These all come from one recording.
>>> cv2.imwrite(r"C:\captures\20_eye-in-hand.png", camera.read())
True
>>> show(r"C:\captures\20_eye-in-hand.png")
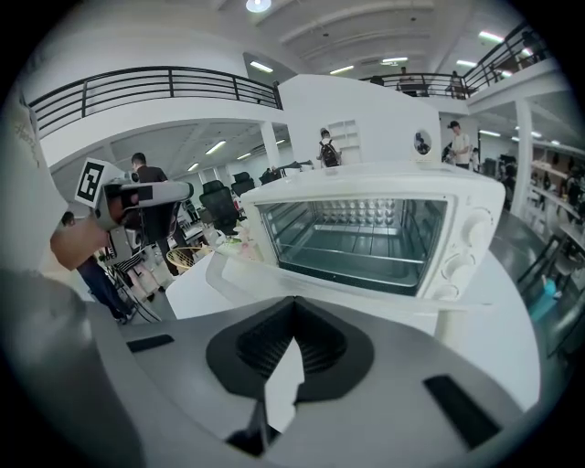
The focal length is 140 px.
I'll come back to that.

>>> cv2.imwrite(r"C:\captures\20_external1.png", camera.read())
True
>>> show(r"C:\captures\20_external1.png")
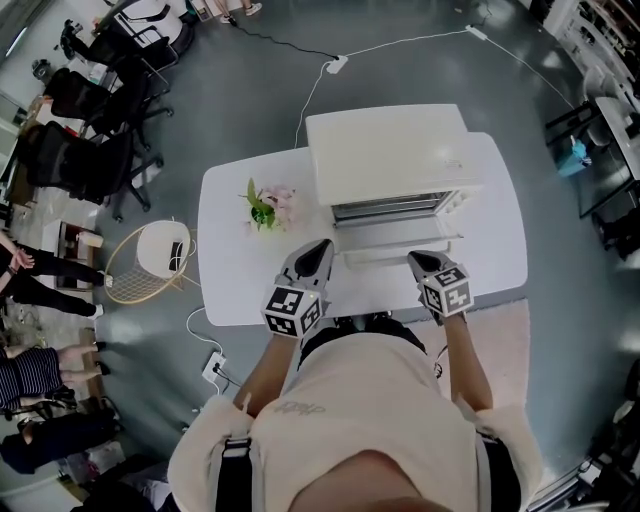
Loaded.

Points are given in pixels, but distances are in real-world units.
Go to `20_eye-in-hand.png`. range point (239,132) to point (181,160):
2.4m
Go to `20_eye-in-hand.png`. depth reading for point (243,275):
0.4m
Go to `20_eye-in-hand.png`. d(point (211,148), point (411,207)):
5.2m
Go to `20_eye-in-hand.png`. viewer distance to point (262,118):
2.8m
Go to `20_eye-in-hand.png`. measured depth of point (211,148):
3.7m
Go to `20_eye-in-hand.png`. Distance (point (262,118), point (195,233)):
3.1m
